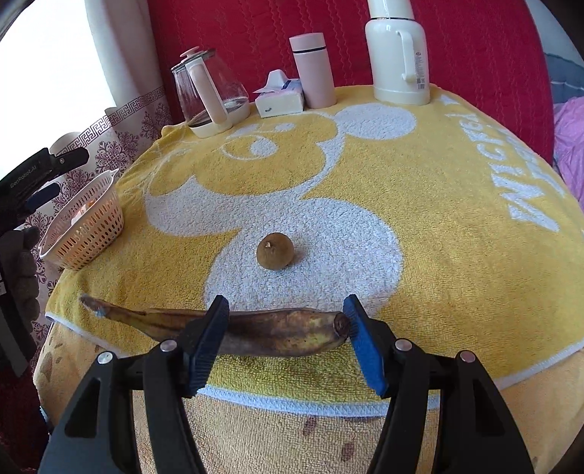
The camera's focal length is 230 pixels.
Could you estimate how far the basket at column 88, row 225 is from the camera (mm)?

209 mm

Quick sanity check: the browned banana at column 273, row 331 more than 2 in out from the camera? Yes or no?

yes

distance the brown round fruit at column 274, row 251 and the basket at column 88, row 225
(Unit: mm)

250 mm

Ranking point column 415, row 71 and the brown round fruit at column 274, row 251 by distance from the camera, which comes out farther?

point column 415, row 71

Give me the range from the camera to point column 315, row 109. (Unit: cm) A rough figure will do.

41 cm

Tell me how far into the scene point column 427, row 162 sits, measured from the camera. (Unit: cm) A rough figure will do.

22 cm

